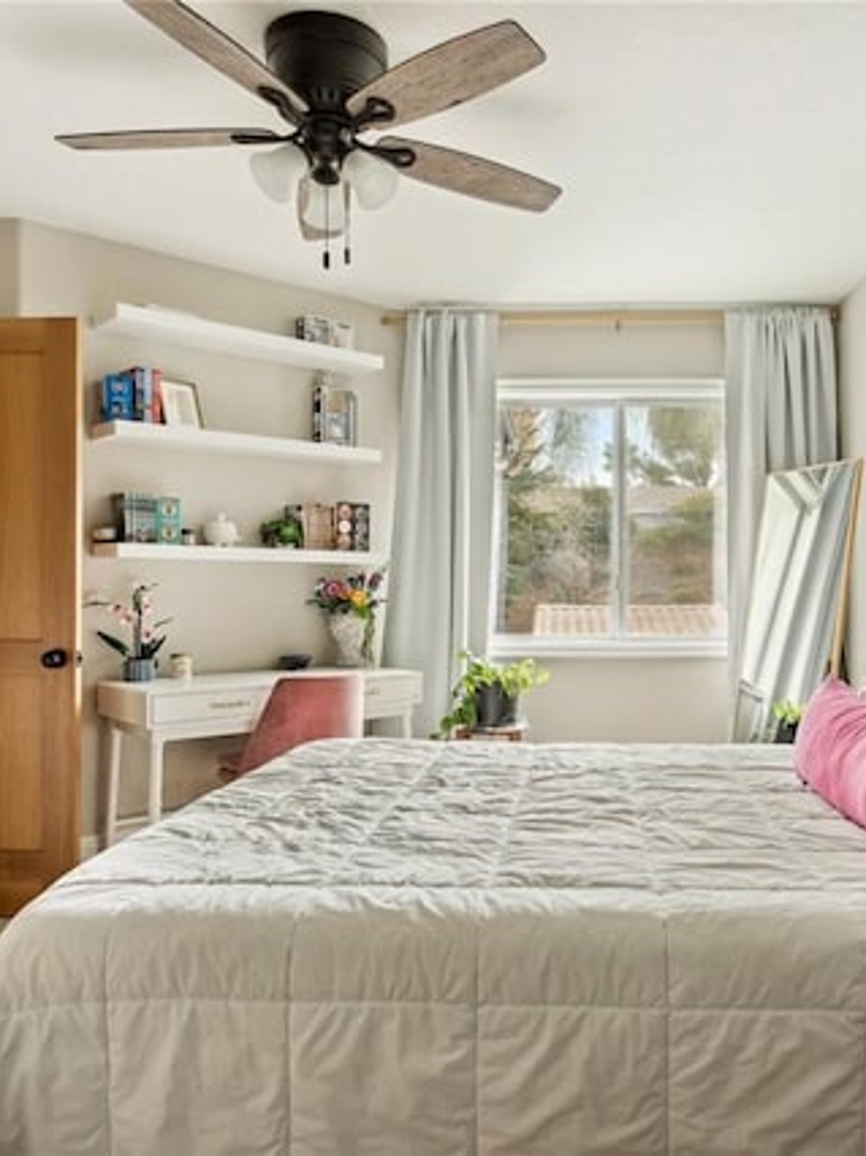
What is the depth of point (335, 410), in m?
4.20
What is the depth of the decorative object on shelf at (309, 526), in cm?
415.6
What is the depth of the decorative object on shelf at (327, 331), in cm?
411.7
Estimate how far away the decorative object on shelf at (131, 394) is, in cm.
352.0
